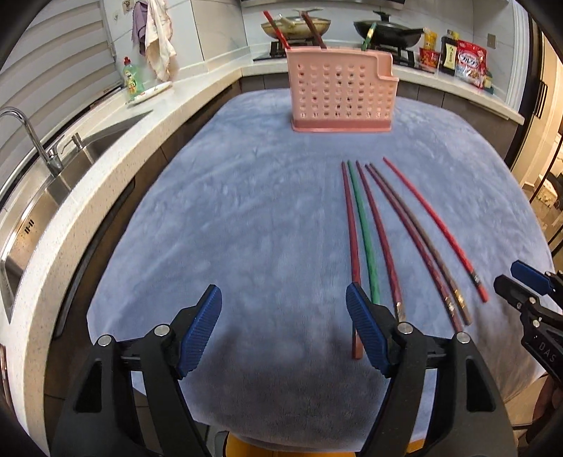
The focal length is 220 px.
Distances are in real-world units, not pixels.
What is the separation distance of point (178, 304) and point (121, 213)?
210 mm

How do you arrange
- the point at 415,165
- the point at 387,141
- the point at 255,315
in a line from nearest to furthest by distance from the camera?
the point at 255,315 < the point at 415,165 < the point at 387,141

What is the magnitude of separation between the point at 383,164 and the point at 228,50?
3.243ft

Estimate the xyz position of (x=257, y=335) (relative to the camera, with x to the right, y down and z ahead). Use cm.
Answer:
(-1.9, 8.6, 15.8)

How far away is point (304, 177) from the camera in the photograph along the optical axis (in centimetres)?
26.6

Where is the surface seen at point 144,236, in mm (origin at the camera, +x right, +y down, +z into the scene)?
(-172, 10, 233)

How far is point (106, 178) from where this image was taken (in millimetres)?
239

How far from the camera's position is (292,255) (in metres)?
0.201

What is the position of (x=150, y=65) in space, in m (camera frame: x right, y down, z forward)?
(-0.527, -0.657, 0.566)

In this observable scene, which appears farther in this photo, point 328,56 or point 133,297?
point 328,56

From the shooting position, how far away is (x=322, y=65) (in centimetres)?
24.6

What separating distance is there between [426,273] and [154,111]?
603mm

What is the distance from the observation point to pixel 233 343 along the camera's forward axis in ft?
0.509

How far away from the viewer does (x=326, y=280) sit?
0.599 feet

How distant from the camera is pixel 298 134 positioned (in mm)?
337

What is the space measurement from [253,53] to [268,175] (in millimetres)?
1172

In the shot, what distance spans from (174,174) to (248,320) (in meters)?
0.256

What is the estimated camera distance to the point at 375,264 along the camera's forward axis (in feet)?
0.612

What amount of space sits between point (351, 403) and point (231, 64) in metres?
1.039

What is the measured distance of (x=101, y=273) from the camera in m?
0.236

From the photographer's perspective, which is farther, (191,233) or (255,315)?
(191,233)

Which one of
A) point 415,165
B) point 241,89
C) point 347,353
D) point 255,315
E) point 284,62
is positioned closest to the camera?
point 347,353

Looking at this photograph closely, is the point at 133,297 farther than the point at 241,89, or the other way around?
the point at 241,89
